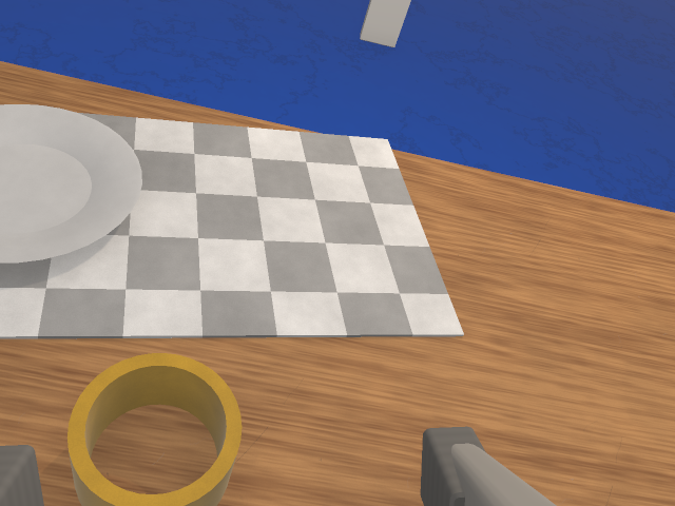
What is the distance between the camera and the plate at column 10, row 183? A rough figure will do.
Roughly 0.46m
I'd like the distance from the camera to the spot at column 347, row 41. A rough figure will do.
Roughly 2.22m
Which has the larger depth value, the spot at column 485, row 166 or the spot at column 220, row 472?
The spot at column 485, row 166
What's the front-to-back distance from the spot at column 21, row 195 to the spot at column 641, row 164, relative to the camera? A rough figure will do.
Roughly 1.67m
